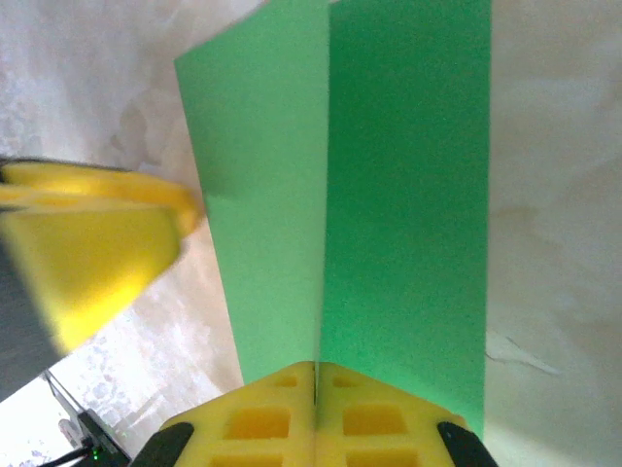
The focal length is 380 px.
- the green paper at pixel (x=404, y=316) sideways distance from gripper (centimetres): 2 to the right
